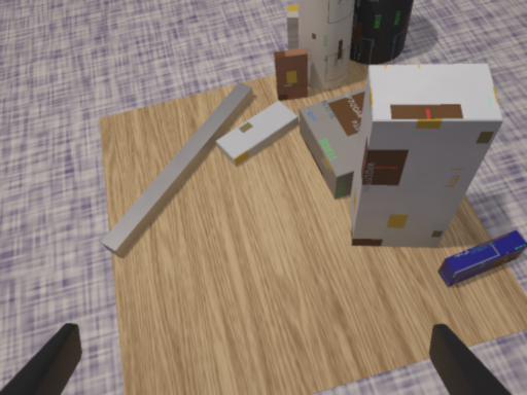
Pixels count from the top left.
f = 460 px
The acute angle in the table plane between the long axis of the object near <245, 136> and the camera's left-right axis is 38 degrees.
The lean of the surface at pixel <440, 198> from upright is 0 degrees.
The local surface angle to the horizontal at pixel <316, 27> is 90 degrees.
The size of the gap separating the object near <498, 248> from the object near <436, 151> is 0.7 in.
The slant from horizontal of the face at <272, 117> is 0 degrees.
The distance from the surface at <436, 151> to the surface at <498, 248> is 5.0 in.
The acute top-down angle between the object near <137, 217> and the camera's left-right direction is 58 degrees.
